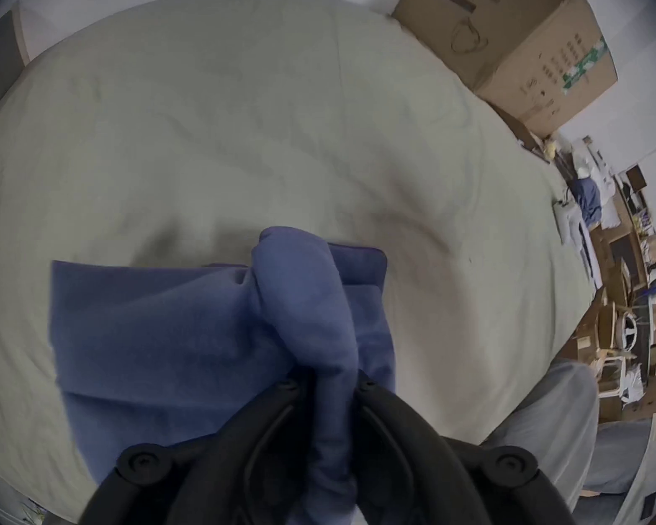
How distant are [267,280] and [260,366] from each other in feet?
0.140

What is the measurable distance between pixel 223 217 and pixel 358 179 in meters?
0.116

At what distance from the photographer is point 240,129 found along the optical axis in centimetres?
18.0

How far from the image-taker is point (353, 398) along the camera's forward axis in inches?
3.35

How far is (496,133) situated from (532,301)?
1.168 ft

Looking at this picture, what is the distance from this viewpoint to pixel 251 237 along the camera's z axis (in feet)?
0.508

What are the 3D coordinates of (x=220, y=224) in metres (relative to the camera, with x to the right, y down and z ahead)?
(-0.073, -0.026, 0.151)

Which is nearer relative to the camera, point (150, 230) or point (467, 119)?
point (150, 230)

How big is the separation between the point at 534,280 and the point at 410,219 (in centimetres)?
22.9

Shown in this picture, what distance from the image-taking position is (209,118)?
0.175 m

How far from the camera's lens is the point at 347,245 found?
0.175m

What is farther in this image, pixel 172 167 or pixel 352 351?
pixel 172 167

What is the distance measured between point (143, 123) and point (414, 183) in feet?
0.894

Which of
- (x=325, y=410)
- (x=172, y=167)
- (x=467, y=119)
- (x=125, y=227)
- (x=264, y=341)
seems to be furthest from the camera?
(x=467, y=119)

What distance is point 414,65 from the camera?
1.162 ft

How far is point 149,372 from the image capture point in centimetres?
8.9

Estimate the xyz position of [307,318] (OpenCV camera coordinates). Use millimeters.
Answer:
(-9, 24, 98)

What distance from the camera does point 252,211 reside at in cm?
16.1

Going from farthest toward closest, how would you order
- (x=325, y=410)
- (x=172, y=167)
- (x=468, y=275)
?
(x=468, y=275) → (x=172, y=167) → (x=325, y=410)

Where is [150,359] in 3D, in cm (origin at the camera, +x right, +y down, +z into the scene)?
(-8.9, 4.8, 9.1)

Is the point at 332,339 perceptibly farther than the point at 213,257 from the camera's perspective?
No

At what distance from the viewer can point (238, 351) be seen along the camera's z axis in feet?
0.343

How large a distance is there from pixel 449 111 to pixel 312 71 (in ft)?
0.764
